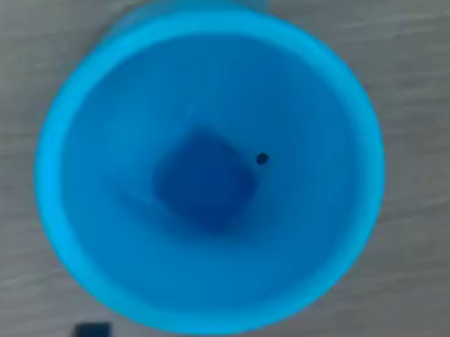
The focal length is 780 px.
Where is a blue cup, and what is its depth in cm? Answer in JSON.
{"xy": [209, 167], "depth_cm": 29.8}
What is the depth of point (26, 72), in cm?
29.0
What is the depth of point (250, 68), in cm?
28.4
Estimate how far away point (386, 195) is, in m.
0.306
